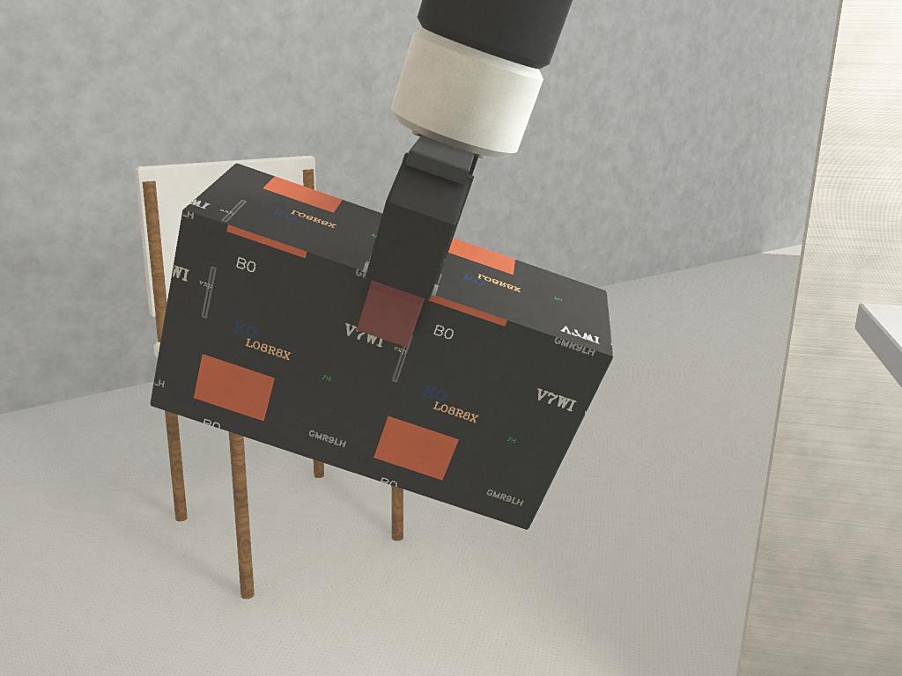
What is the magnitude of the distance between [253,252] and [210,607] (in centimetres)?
157.5

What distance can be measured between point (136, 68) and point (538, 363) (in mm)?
2607

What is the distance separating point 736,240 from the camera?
479.2 cm

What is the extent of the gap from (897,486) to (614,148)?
3.03 meters

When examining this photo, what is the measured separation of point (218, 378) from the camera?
0.38m

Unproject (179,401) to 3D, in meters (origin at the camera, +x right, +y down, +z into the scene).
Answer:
(-0.124, 0.029, 0.387)

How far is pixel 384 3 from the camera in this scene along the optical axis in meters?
3.06

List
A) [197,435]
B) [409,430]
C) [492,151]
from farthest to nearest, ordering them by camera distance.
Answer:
[197,435] > [409,430] > [492,151]

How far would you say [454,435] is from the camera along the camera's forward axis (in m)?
0.38

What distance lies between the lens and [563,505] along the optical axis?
216.3 cm

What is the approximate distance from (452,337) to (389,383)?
37 millimetres

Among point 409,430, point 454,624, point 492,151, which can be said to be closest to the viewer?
point 492,151

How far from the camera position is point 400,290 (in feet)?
1.08

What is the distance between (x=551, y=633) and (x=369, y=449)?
1.43m

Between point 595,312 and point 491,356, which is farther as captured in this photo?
point 595,312

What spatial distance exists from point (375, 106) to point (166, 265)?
149.3cm

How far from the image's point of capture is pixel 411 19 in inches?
123.93

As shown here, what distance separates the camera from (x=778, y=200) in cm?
493.7

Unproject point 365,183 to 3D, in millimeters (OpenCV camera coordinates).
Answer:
(-326, -586, 3214)

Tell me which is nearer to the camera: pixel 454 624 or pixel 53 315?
pixel 454 624

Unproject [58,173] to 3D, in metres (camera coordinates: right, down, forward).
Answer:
(-1.182, -0.495, 2.555)

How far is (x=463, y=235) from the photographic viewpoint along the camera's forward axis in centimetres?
357.4
